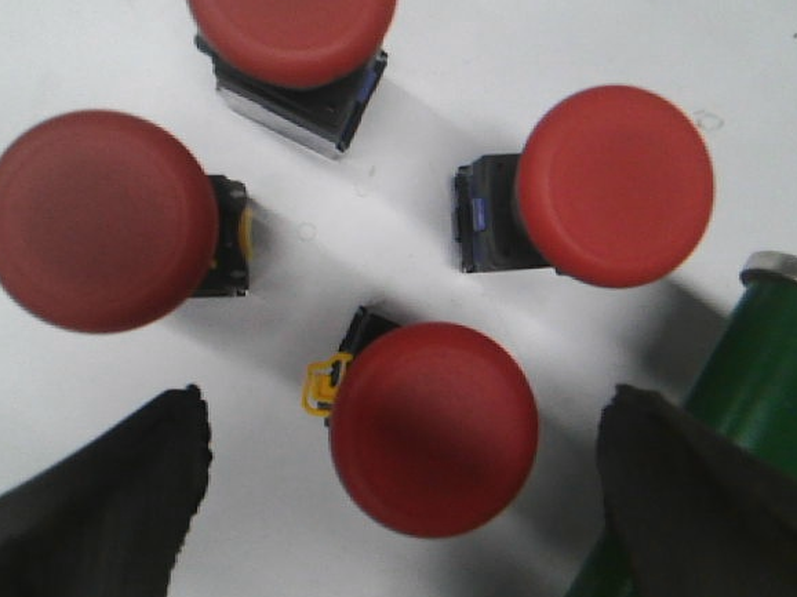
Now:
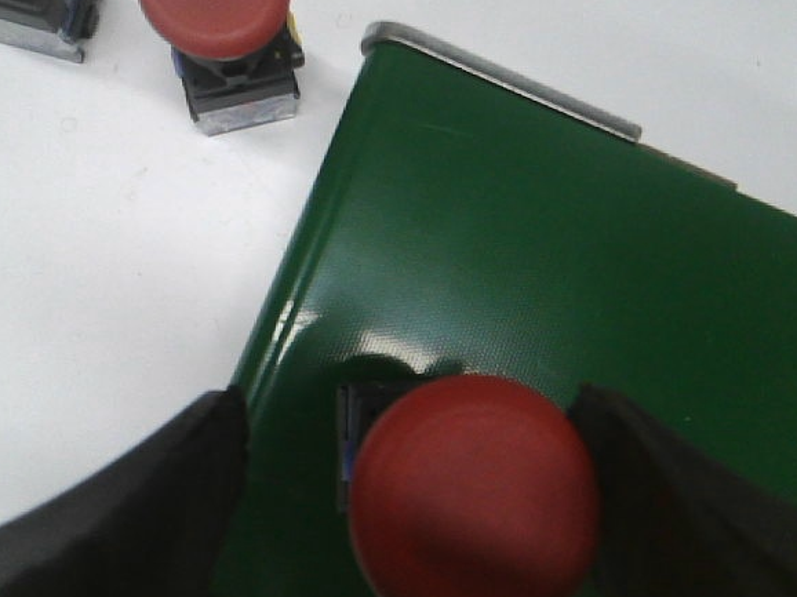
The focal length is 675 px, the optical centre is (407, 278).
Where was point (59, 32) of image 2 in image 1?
[337, 140]
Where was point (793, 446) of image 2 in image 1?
out of view
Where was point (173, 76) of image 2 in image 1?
[434, 192]
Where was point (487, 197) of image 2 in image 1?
out of view
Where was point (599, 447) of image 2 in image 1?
on the gripper
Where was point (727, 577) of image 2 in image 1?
on the gripper
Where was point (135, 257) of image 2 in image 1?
hidden
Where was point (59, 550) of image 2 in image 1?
on the gripper
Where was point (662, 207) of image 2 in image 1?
out of view
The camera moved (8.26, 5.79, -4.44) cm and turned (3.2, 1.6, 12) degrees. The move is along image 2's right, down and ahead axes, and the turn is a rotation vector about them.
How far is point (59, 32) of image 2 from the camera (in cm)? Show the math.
Same point in image 1: (337, 140)
Lens distortion: small
Without the rotation = (337, 140) rotated by (-3.2, -1.6, -12) degrees = (296, 198)
Disparity in x = 296 - 59 = 237 px
Pixels from centre = 296 - 407 = -111 px
Depth = (focal length * move right - pixels from centre * move ahead) / disparity = (675 * 8.26 - (-111) * (-4.44)) / 237 = (5575.5 - 492.84) / 237 = 5082.66 / 237 = 21.4 cm
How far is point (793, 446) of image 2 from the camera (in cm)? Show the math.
Same point in image 1: out of view, so can't triangulate
Estimated depth: about 18.9 cm
